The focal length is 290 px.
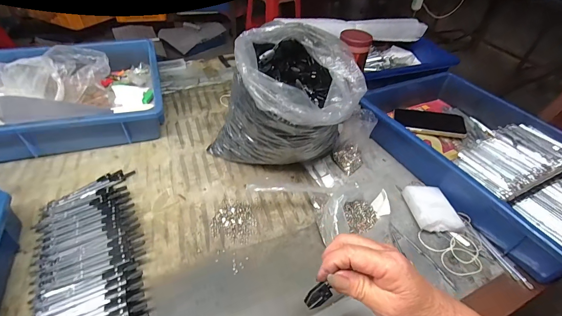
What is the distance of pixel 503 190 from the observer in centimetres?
47.7

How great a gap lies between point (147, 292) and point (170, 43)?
6.190 ft

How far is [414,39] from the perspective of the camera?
0.786m

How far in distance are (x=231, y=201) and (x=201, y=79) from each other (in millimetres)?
386

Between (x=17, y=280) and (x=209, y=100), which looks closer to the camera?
(x=17, y=280)

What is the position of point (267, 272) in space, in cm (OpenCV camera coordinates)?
(-1.8, 15.3, 38.5)

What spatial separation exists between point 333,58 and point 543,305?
1.147 meters

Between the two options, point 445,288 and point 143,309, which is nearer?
point 143,309

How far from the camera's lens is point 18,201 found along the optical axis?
43.6 cm

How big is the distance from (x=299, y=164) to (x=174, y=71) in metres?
0.417

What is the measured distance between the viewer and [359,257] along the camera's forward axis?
0.780 ft

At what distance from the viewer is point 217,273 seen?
14.98 inches

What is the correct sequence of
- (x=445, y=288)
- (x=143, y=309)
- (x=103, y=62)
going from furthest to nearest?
(x=103, y=62), (x=445, y=288), (x=143, y=309)

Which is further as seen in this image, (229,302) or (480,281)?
(480,281)

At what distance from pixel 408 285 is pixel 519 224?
0.852 feet

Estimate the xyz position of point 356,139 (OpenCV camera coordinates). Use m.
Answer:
(0.139, -0.035, 0.532)

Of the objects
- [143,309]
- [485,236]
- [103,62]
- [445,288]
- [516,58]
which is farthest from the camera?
[516,58]

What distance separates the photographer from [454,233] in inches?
17.35

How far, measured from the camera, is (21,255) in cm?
38.0

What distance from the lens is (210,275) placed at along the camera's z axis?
379 millimetres

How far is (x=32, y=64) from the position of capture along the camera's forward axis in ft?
1.667

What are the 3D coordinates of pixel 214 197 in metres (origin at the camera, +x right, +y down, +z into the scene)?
(-0.110, 0.065, 0.471)

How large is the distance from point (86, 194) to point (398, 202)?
50.2 cm
